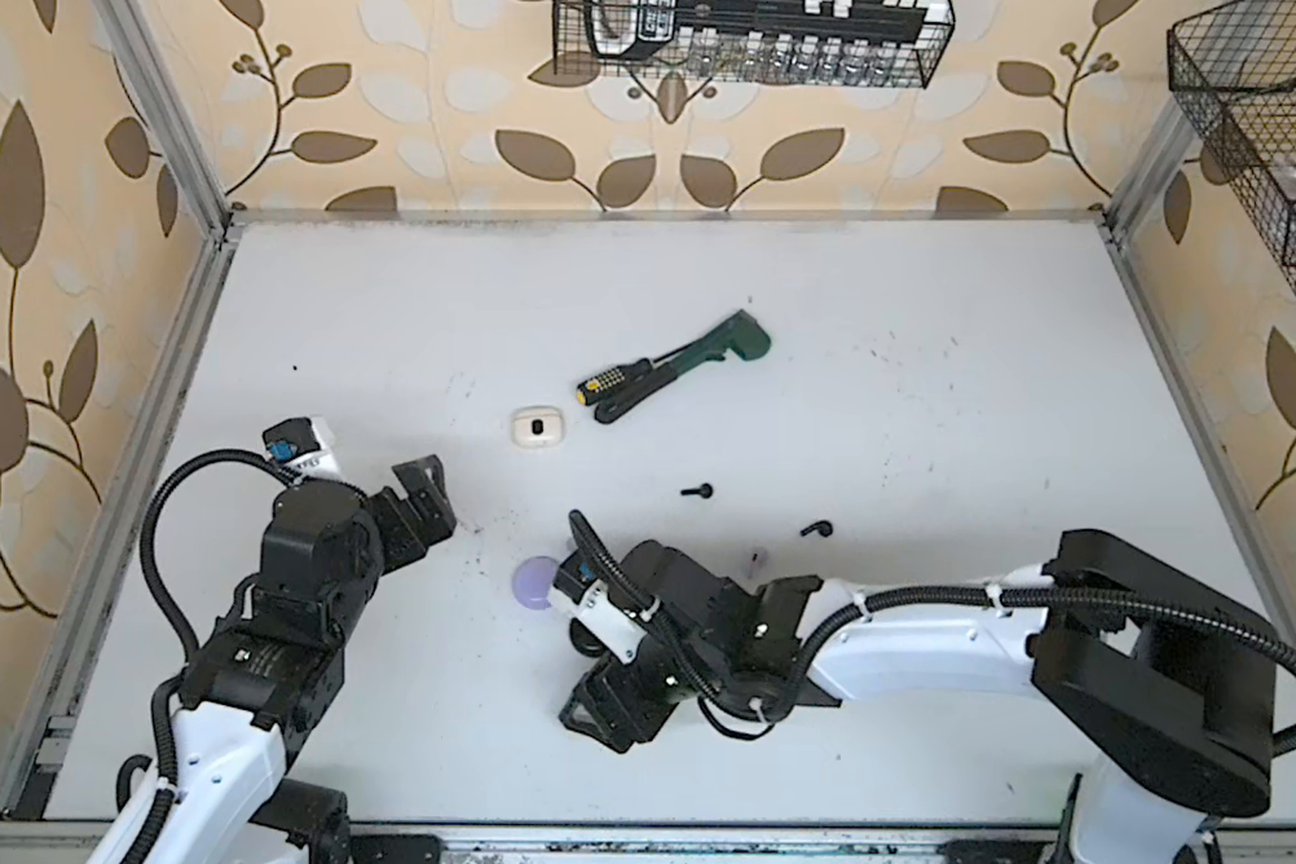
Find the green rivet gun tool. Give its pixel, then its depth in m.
(609, 391), 1.032 m
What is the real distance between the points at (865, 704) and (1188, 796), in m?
0.180
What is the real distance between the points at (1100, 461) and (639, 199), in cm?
61.6
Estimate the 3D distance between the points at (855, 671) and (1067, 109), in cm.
82.4
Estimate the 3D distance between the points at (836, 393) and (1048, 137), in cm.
43.5
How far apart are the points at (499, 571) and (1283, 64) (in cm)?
87.8
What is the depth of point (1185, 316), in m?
1.163
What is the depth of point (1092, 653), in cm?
46.2
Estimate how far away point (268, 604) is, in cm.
62.4
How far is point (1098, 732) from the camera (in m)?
0.453
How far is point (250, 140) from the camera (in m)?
1.181
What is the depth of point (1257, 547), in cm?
98.7
